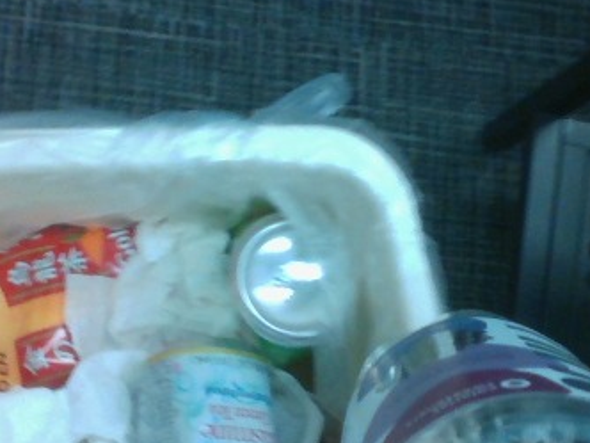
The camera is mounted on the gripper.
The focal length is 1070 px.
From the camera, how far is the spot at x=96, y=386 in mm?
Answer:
465 millimeters
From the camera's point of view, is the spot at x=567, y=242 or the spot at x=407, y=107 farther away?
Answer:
the spot at x=407, y=107
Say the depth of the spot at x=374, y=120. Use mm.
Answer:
806 millimeters
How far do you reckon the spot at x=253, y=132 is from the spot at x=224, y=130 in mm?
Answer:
11 millimeters
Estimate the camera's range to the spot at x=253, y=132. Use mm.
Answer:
399 millimeters
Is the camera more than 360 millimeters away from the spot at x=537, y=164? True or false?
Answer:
true
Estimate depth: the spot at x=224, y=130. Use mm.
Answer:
398 millimeters
